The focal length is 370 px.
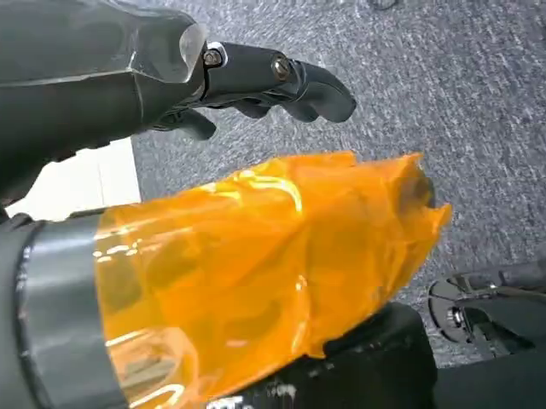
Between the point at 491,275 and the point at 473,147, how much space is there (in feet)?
0.540

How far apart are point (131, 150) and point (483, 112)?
2.951 feet

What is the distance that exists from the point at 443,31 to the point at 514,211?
0.854 feet

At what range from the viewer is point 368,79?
0.578 metres

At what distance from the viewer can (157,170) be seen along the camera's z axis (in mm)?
963

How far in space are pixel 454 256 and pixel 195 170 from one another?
0.578 meters

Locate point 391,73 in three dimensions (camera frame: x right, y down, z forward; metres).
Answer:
(0.177, -0.197, 0.555)

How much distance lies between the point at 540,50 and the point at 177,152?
2.384ft

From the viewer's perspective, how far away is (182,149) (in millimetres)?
896

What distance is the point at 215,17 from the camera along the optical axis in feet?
2.685

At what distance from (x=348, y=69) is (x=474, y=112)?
20.9cm

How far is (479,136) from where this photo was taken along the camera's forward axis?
47.8cm

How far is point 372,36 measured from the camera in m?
0.575

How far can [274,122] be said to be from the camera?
702 millimetres

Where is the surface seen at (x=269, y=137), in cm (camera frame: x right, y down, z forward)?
(-0.8, -13.0, 71.0)

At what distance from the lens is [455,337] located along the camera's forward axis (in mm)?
496

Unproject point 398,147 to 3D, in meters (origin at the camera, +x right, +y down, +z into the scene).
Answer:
(0.185, -0.084, 0.546)

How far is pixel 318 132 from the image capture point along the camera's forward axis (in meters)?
0.637
